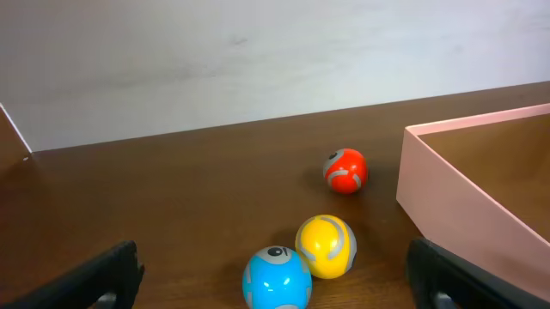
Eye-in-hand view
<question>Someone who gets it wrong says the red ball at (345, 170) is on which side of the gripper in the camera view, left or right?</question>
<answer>left</answer>
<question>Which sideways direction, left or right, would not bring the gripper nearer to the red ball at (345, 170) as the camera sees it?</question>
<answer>left</answer>
